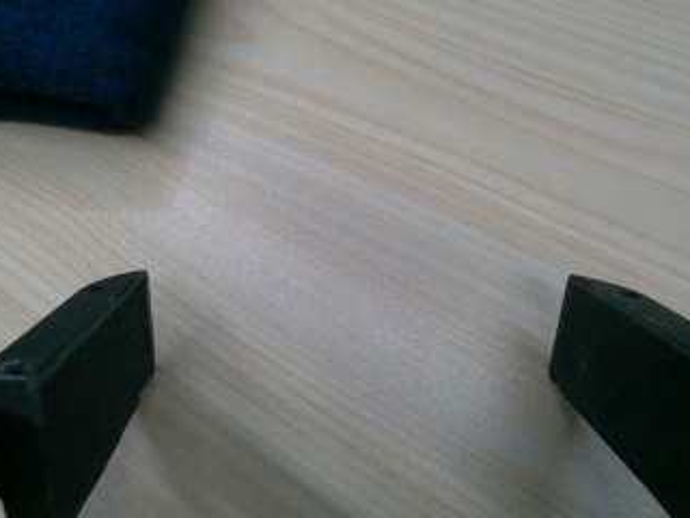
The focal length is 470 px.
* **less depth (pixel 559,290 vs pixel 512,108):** Pixel 559,290
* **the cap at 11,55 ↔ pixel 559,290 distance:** 15.2 centimeters
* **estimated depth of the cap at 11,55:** 11.4 centimeters
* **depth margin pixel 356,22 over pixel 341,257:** 3.9 centimeters
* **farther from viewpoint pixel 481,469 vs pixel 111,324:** Pixel 481,469
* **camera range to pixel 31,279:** 11.1 centimeters
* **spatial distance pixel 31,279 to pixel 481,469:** 11.4 centimeters
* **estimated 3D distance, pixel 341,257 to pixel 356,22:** 8.9 centimeters
